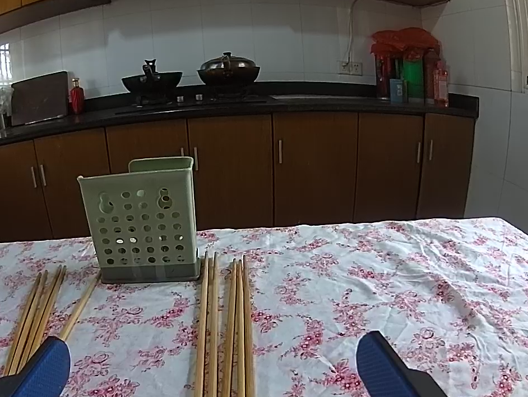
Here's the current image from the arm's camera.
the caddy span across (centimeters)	12.5
